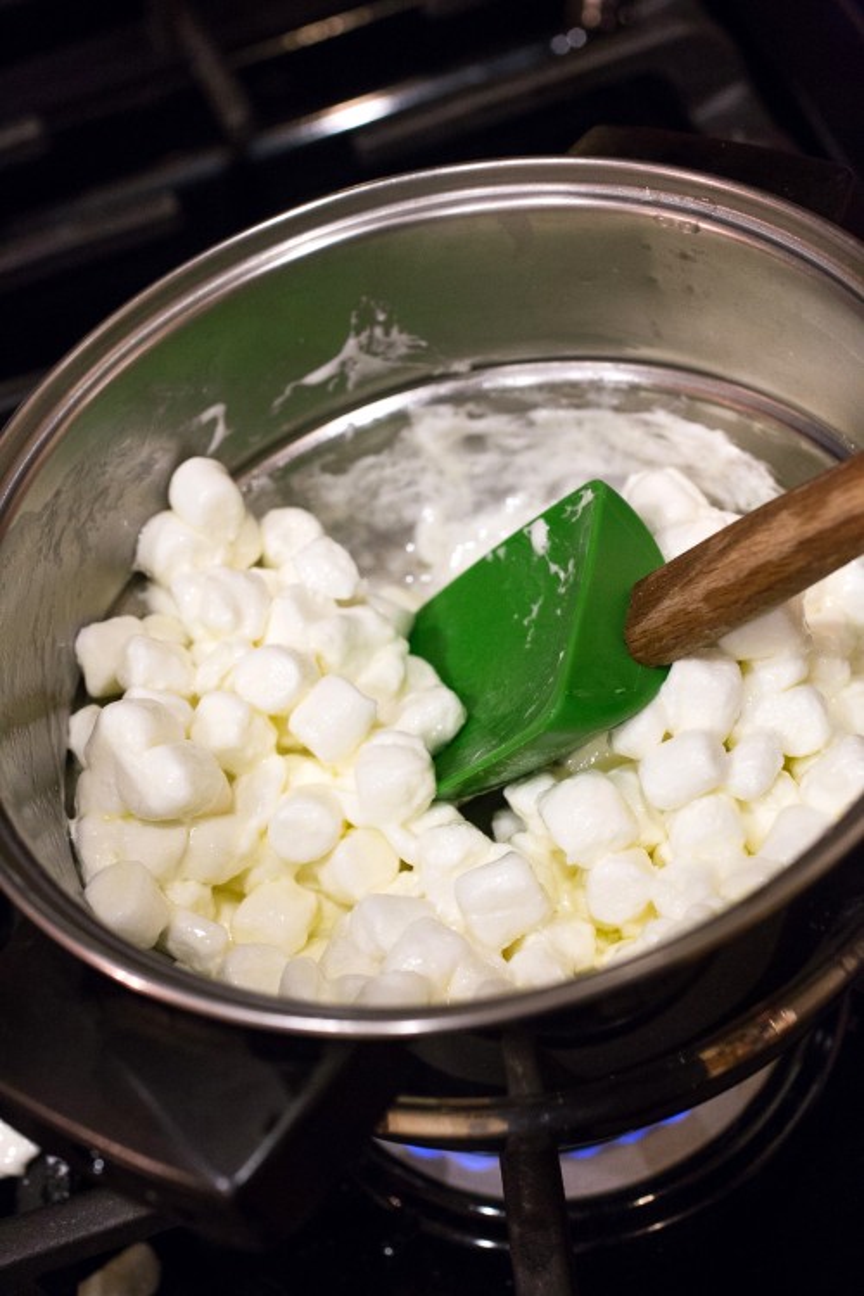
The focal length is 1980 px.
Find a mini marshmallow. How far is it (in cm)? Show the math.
Position in the image: (171, 781)
Edges: (118, 781), (227, 783)
Size in the image = √((227 − 118)² + (783 − 781)²) = 109 px
Physical size ≈ 1.9 cm
Depth = focal length × physical size ÷ size in the image = 1980 × 1.9 ÷ 109 = 34.5 cm
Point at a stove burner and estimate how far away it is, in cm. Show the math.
Position in the image: (619, 1165)
Edges: (384, 1207), (816, 1096)
Size in the image = √((816 − 384)² + (1207 − 1096)²) = 446 px
Physical size ≈ 8.1 cm
Depth = focal length × physical size ÷ size in the image = 1980 × 8.1 ÷ 446 = 36.0 cm
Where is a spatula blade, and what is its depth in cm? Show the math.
Position in the image: (540, 640)
Edges: (460, 799), (616, 495)
Size in the image = √((616 − 460)² + (799 − 495)²) = 342 px
Physical size ≈ 6.4 cm
Depth = focal length × physical size ÷ size in the image = 1980 × 6.4 ÷ 342 = 37.1 cm
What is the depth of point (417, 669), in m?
0.391
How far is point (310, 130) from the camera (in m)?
0.474
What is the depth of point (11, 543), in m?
0.360
